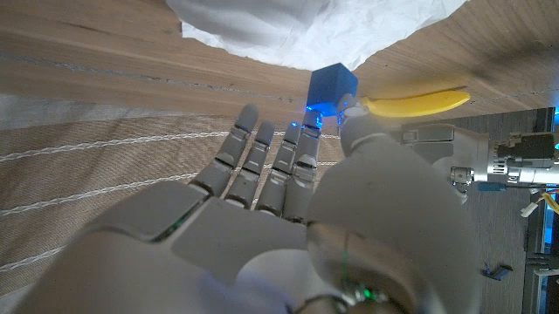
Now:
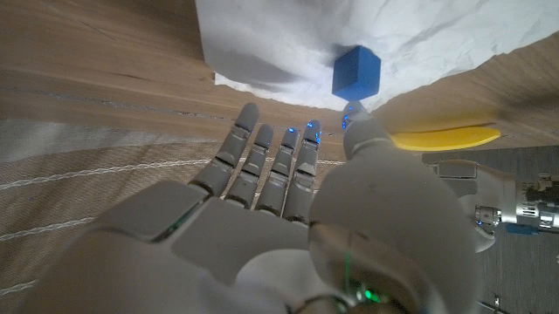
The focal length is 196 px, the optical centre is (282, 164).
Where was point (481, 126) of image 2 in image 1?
[453, 89]
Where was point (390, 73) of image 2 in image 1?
[366, 22]
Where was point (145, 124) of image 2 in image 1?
[112, 94]
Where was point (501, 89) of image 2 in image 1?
[472, 45]
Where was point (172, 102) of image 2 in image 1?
[138, 64]
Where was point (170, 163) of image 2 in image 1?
[146, 139]
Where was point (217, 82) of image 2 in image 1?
[184, 35]
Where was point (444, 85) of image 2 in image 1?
[419, 41]
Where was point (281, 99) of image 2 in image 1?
[257, 58]
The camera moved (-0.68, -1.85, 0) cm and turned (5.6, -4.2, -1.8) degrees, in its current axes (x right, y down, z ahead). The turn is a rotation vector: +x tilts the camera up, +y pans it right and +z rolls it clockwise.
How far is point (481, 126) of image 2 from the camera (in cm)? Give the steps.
Match in image 1: (453, 89)
Lens distortion: small, but non-square pixels can throw off triangulation
Depth ≈ 32.8 cm
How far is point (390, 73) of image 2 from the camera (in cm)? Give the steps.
Match in image 1: (366, 22)
Lens distortion: small, but non-square pixels can throw off triangulation
Depth ≈ 17.1 cm
